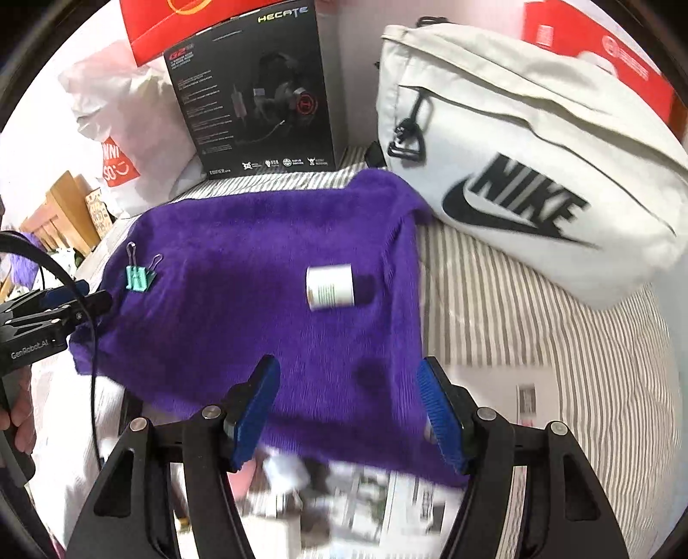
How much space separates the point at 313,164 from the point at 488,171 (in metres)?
0.226

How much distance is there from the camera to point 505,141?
14.7 cm

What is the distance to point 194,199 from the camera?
25.6 cm

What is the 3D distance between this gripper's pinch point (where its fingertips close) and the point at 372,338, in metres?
0.051

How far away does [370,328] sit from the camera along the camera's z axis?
183 millimetres

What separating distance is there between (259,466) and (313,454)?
1.68 inches

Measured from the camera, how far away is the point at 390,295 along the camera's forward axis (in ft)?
0.634

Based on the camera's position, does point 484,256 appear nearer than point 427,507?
No

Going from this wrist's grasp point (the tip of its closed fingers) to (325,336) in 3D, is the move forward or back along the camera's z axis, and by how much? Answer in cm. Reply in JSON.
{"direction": "forward", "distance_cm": 5.3}

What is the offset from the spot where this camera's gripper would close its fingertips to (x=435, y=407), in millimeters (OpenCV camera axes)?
(31, 5, -42)

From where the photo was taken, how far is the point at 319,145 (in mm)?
291

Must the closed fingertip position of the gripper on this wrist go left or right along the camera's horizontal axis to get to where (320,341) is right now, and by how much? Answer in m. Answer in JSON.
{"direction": "left", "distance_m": 0.021}

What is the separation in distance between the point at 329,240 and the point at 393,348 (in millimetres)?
122

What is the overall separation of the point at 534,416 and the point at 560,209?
149 millimetres

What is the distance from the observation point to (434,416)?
8.8 centimetres

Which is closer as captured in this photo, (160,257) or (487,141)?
(487,141)

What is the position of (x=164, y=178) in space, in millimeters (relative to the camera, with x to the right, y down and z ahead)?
(-277, -172, 297)

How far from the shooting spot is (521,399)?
5.42 inches

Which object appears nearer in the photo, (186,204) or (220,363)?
(220,363)

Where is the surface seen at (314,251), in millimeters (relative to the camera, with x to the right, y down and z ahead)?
(-30, -36, 230)

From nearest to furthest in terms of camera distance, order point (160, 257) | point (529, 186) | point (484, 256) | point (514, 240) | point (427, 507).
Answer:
1. point (427, 507)
2. point (529, 186)
3. point (514, 240)
4. point (484, 256)
5. point (160, 257)

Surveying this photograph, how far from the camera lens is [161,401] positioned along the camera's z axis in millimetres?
157

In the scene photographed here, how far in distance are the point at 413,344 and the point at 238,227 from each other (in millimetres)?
215

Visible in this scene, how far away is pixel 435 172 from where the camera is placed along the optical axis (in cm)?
19.9

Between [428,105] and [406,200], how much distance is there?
0.282ft

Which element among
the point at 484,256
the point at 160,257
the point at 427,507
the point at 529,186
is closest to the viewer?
the point at 427,507

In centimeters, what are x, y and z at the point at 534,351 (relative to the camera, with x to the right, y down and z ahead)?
(14.3, 4.5, 16.5)
